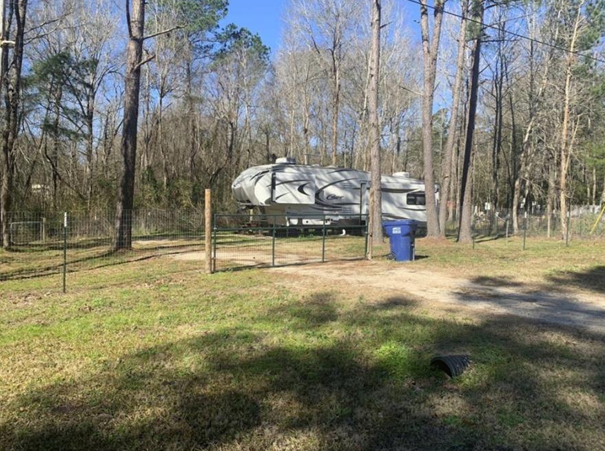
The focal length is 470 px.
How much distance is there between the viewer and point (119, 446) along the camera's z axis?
9.55 ft

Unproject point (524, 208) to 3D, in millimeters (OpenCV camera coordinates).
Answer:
(15056, -1175, 31703)

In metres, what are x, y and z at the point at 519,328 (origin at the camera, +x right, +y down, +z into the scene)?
(2.65, 1.25, 5.72)

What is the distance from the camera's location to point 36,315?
609 cm

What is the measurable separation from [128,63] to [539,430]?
1416cm

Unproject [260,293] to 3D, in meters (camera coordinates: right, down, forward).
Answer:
(-0.68, 1.11, 7.70)

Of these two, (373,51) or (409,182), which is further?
(409,182)

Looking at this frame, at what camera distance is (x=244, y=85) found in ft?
100

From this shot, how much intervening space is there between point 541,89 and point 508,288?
2034cm

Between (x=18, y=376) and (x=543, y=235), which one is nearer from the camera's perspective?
(x=18, y=376)

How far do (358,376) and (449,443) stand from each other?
3.85 ft

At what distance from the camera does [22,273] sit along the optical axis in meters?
9.93

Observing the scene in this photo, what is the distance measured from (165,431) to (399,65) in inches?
1249

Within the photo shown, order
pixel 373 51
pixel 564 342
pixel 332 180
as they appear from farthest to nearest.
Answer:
pixel 332 180
pixel 373 51
pixel 564 342

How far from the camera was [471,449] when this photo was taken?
2937 mm

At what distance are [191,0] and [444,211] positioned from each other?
62.6 feet

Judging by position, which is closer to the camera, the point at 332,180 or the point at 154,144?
the point at 332,180

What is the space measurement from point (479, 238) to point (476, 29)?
921 cm

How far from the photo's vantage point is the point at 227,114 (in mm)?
29419

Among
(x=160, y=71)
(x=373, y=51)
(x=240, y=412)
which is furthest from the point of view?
(x=160, y=71)

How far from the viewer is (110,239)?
1525 cm

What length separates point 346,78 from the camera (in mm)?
31063

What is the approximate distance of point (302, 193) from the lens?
62.7 feet
